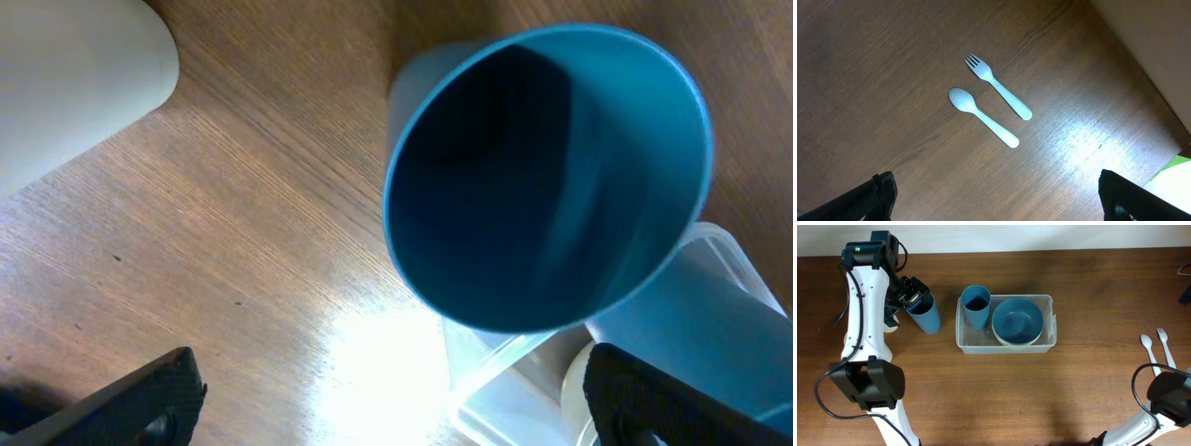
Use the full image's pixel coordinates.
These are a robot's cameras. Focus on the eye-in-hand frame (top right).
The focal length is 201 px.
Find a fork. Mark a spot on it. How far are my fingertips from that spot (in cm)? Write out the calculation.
Where the fingertips would meet: at (991, 182), depth ≈ 9.5 cm
Fork: at (997, 86), depth ≈ 36.3 cm
Ahead = object depth − fingertip depth = 36.3 − 9.5 = 26.8 cm
Right of the fingertips ≈ 1.0 cm
Down from the fingertips ≈ -7.8 cm
Distance = √(ahead² + right² + down²) = √(26.8² + 1.0² + (-7.8)²) = 27.9 cm
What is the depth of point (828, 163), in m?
0.346
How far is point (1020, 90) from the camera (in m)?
0.372
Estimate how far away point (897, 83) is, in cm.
34.6
